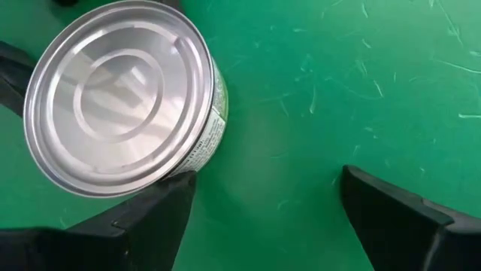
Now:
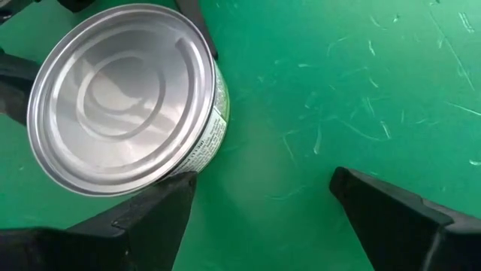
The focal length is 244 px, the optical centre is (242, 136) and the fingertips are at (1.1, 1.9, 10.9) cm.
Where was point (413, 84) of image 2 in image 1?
[405, 44]
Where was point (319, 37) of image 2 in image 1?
[313, 2]
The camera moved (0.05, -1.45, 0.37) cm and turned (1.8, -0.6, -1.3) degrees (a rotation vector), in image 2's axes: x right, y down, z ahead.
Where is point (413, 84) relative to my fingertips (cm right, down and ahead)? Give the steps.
Match in image 1: (405, 44)
Lens distortion: small
With the camera's turn undone = (405, 44) rotated by (-1.8, 0.6, 1.3) degrees = (409, 56)
Disparity in y = 56 − 84 = -28 px
Pixels from centre = 56 − 136 = -80 px
Depth = (focal length × move down − pixels from centre × move ahead) / disparity = (244 × (-1.45) − (-80) × 0.37) / (-28) = (-353.8 − (-29.6)) / (-28) = -324.2 / (-28) = 11.6 cm
Right of the camera = (x − centre x) × depth / focal length = (413 − 242) × 11.6 / 244 = 8.1 cm
Down from the camera = (y − centre y) × depth / focal length = (84 − 136) × 11.6 / 244 = -2.5 cm
Offset = (right, down, depth) − fingertips = (8.1, -2.5, 11.6) − (1.1, 1.9, 10.9) = (7.0, -4.4, 0.7) cm
If I closed now, would that point be between the fingertips? no
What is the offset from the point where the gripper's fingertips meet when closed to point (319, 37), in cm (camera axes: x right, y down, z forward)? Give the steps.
Match in image 1: (313, 2)
Lens distortion: small
With the camera's turn undone = (313, 2) rotated by (-1.8, 0.6, 1.3) degrees = (317, 13)
Disparity in y = 13 − 37 = -24 px
Pixels from centre = 13 − 136 = -123 px
Depth = (focal length × move down − pixels from centre × move ahead) / disparity = (244 × (-1.45) − (-123) × 0.37) / (-24) = (-353.8 − (-45.51)) / (-24) = -308.29 / (-24) = 12.8 cm
Right of the camera = (x − centre x) × depth / focal length = (319 − 242) × 12.8 / 244 = 4.0 cm
Down from the camera = (y − centre y) × depth / focal length = (37 − 136) × 12.8 / 244 = -5.2 cm
Offset = (right, down, depth) − fingertips = (4.0, -5.2, 12.8) − (1.1, 1.9, 10.9) = (2.9, -7.1, 1.9) cm
If I closed now, would that point be between the fingertips? no
